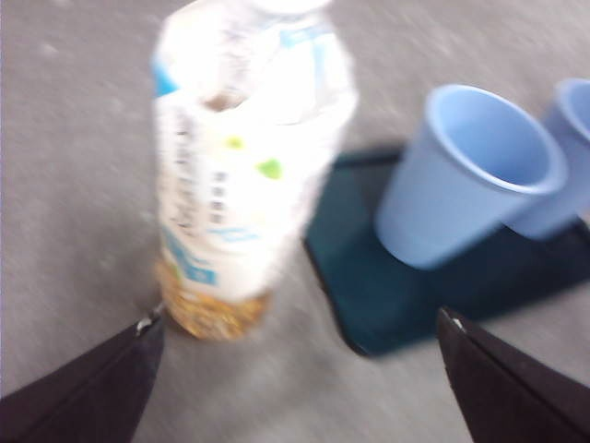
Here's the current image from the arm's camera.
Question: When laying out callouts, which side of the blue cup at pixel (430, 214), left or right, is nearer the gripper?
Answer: left

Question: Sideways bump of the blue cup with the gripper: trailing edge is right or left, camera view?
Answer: left

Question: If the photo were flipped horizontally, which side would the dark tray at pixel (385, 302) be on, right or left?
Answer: left

